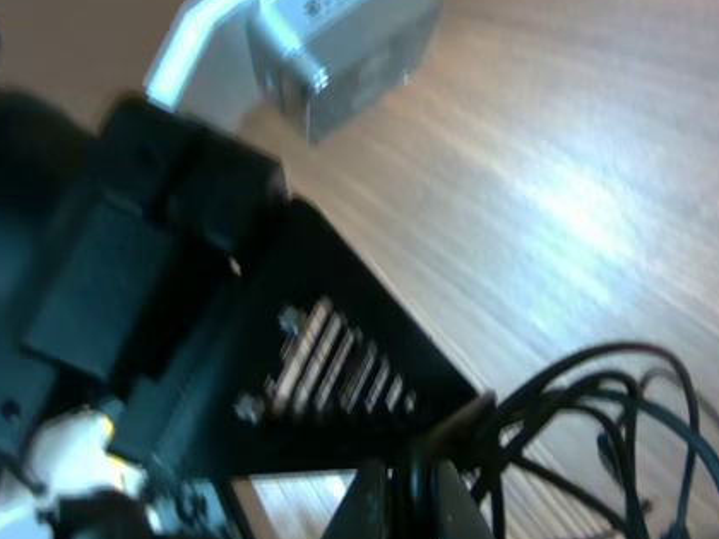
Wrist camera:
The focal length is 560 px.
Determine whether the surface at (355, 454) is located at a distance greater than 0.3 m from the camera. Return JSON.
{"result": false}
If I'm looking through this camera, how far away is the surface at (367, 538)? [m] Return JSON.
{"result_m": 0.065}
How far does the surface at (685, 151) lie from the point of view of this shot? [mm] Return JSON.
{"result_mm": 358}
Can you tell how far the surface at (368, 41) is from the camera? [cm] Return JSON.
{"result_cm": 12.7}
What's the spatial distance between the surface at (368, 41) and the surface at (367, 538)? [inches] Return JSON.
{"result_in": 4.1}
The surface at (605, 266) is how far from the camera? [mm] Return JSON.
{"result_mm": 362}
